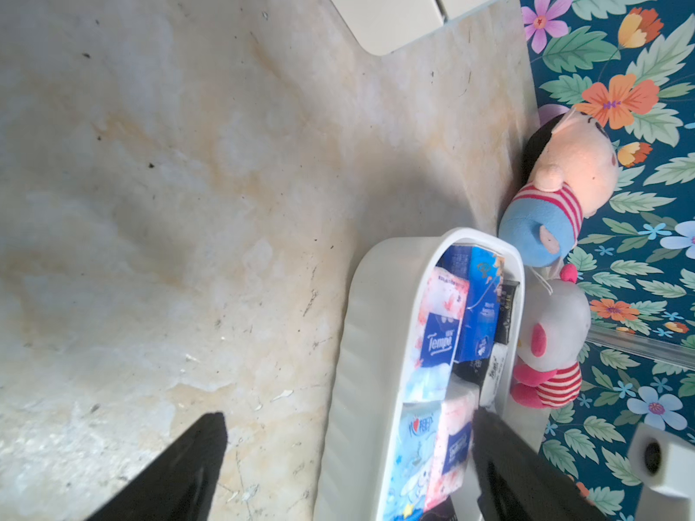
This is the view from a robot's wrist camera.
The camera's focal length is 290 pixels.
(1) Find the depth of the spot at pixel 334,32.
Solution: 17.1 cm
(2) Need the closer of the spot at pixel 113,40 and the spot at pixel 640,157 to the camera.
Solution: the spot at pixel 113,40
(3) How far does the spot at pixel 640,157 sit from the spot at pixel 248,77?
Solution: 53.0 cm
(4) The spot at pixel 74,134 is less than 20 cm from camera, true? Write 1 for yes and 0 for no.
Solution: 1
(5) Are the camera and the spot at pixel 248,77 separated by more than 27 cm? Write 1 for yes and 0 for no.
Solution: 0
